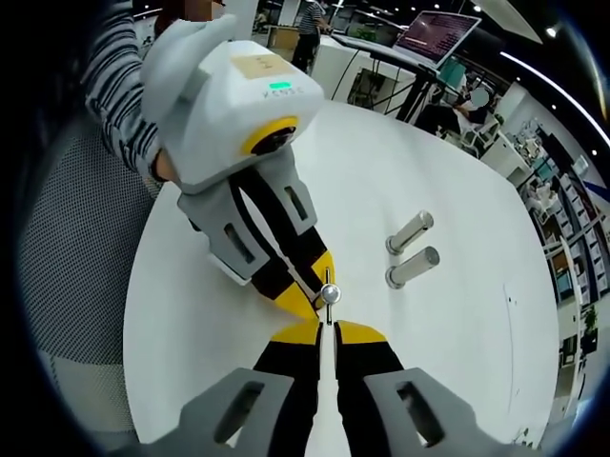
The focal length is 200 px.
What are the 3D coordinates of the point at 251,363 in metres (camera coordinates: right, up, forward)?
(-0.056, -0.112, 0.139)

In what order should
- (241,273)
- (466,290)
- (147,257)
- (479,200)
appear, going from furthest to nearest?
(479,200)
(466,290)
(147,257)
(241,273)

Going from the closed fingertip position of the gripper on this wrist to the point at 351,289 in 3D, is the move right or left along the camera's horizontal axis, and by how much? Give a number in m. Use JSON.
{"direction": "right", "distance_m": 0.030}

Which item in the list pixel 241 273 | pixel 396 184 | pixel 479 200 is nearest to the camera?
pixel 241 273

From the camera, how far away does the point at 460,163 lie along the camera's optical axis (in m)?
0.439

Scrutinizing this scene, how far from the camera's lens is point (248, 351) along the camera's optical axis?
14.4 cm

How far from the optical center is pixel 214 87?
0.049 metres

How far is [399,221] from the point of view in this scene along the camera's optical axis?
0.257m

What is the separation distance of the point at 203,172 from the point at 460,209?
1.350 feet

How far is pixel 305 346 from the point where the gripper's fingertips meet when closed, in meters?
0.050

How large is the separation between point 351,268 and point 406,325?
0.090 meters

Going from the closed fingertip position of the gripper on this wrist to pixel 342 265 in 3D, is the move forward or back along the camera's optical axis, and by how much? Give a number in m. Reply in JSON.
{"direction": "forward", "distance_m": 0.081}

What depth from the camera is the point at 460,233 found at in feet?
0.934

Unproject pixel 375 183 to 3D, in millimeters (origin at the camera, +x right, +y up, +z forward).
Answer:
(86, 73, 284)

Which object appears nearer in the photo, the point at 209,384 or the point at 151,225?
the point at 209,384

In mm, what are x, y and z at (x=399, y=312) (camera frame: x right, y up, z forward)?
(90, -87, 193)

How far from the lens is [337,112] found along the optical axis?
0.377m

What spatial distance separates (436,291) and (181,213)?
0.320 m

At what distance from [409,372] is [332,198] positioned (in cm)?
21.6

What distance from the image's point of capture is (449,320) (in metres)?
0.200

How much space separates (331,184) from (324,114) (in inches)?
7.88

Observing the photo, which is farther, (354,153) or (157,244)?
(354,153)

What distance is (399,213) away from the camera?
0.870ft

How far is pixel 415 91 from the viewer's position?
1.701 feet

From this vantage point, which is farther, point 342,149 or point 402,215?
point 342,149

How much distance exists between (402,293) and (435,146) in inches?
17.10

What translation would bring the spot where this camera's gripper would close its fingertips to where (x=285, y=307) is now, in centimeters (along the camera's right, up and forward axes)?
(-2.5, 1.1, 0.3)
